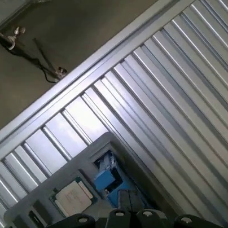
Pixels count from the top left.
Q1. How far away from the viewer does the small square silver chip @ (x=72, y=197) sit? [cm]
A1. 31.3 centimetres

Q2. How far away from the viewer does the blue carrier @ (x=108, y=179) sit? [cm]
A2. 17.7 centimetres

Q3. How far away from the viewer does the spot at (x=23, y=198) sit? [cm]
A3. 32.6 centimetres

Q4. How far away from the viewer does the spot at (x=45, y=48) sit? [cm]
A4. 117.5 centimetres

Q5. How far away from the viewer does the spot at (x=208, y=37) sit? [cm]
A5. 34.6 centimetres

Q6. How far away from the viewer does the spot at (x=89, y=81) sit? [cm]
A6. 34.1 centimetres

